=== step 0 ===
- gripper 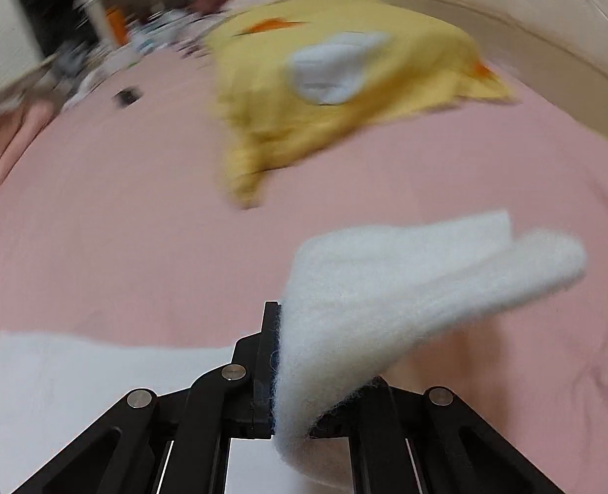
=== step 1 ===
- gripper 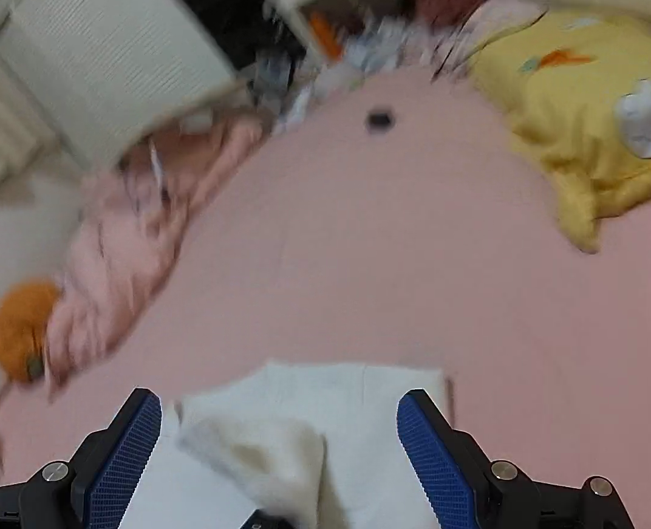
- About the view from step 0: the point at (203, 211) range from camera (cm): 32
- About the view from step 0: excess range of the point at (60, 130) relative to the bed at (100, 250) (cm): 40
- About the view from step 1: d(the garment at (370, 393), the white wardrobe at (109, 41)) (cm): 172
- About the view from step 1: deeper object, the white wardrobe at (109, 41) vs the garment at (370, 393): white wardrobe
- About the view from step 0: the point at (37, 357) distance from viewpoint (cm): 22
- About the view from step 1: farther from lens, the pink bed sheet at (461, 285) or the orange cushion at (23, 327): orange cushion
